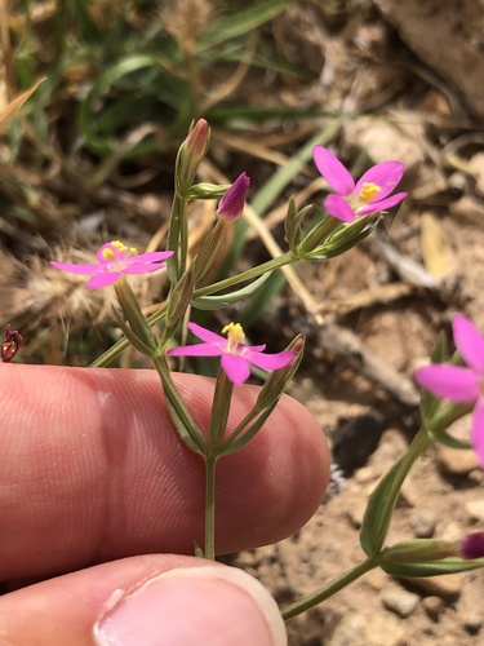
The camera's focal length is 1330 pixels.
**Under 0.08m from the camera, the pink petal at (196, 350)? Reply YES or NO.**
NO

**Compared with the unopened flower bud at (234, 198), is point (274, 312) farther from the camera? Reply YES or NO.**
YES

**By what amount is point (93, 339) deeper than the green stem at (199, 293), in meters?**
0.039

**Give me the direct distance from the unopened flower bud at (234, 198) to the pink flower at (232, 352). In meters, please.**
0.014

